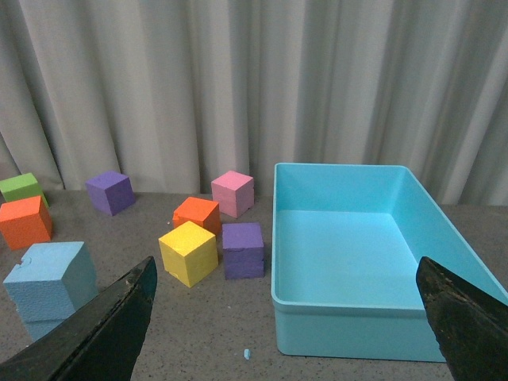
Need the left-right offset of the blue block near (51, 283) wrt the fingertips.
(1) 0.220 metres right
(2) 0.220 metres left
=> (2)
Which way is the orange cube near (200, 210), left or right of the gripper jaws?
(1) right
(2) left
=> (2)
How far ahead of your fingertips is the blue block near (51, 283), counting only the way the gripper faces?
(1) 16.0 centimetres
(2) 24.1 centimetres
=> (1)
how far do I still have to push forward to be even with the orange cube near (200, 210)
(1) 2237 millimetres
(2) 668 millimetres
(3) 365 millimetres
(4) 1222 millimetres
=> (3)
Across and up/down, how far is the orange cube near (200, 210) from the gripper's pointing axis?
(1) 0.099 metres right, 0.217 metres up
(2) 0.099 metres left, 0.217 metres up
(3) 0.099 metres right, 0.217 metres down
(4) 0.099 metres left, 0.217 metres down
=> (4)
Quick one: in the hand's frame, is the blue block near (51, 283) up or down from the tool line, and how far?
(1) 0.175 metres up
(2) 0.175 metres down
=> (2)
